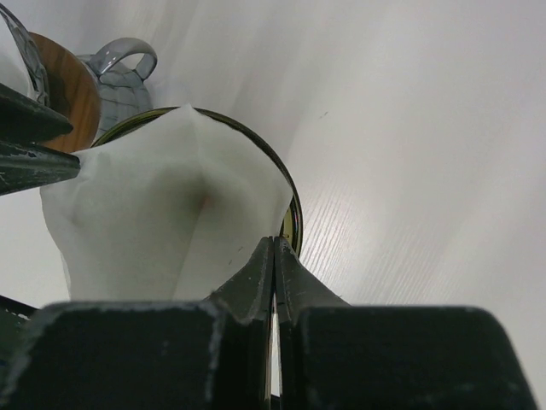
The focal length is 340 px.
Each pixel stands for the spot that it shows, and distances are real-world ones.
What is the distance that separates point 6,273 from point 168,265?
1.001ft

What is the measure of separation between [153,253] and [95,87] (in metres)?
0.153

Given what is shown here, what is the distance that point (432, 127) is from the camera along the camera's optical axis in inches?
13.91

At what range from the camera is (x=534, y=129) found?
357mm

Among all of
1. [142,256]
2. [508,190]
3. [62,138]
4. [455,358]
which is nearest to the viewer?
[455,358]

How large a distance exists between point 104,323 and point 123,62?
363 mm

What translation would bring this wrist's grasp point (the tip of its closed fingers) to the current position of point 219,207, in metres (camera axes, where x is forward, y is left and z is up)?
(0.018, 0.027, 0.017)

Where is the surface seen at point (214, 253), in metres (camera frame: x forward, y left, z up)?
(0.169, 0.032, -0.023)

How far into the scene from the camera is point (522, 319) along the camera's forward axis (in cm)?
38.5

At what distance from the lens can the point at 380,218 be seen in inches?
14.32

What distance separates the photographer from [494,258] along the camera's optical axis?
374mm

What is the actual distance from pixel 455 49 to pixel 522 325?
320 millimetres

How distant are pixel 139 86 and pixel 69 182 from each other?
8.01 inches

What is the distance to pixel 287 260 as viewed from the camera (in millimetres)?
113

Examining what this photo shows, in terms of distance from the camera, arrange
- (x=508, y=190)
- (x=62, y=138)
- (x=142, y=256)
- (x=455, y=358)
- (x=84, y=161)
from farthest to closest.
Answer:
(x=508, y=190) > (x=62, y=138) > (x=142, y=256) > (x=84, y=161) > (x=455, y=358)

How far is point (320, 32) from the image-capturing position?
0.337 m

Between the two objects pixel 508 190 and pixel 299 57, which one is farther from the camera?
pixel 508 190

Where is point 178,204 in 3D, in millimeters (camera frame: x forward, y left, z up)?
(171, 50, 1)

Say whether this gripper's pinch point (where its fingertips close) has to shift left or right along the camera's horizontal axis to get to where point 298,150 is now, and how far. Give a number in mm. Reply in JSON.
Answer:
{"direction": "right", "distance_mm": 24}

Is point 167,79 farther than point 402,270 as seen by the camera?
No

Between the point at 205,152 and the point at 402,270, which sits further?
the point at 402,270

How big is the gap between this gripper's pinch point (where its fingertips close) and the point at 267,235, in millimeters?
5

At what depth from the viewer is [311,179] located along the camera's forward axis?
1.167 ft

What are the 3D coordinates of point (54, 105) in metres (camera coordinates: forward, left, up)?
(0.235, 0.159, 0.073)

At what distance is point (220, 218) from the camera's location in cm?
16.8

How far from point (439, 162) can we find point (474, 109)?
66 millimetres

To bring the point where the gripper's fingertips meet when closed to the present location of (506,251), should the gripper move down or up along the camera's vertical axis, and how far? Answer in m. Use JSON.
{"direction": "down", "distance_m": 0.033}
